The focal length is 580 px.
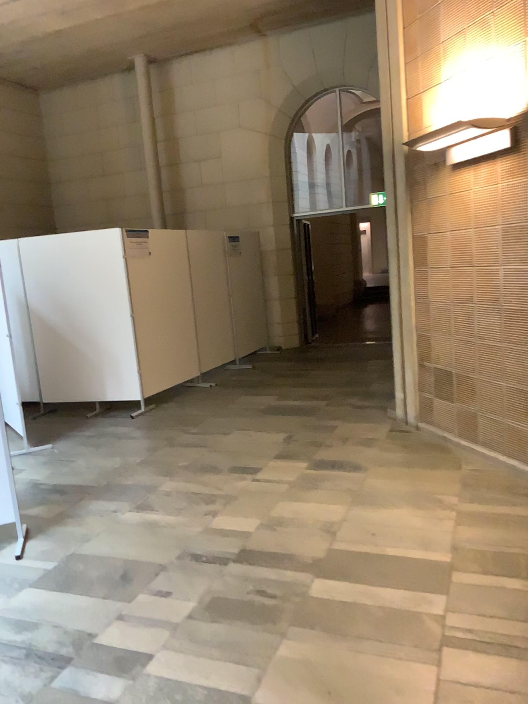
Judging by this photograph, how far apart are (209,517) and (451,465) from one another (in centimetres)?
173

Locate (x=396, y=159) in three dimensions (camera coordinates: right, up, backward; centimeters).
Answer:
(102, 149, -457)

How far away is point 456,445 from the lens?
437cm

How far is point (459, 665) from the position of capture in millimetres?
2119

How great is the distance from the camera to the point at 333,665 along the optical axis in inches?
85.1

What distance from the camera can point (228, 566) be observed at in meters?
2.89

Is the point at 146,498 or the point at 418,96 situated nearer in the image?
the point at 146,498

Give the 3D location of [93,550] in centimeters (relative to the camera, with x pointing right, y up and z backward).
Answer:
(-94, -109, -319)

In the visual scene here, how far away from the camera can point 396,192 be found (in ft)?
15.2

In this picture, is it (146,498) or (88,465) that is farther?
(88,465)

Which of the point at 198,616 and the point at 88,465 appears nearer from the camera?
the point at 198,616

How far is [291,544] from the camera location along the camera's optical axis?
3.06 metres

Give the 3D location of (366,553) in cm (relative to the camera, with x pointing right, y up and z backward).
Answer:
(50, -102, -292)

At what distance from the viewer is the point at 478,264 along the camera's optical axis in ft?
12.6

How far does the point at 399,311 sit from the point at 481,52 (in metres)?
1.99

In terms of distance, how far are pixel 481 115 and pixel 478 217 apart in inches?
24.2

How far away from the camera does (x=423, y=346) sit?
4703 mm

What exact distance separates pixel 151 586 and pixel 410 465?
6.71 feet

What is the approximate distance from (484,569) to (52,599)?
2015mm

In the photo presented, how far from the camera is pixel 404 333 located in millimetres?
4785

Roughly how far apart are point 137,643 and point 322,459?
2180 millimetres

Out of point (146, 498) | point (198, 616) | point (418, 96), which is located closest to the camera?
point (198, 616)

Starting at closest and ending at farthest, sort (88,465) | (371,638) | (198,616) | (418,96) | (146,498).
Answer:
1. (371,638)
2. (198,616)
3. (146,498)
4. (418,96)
5. (88,465)
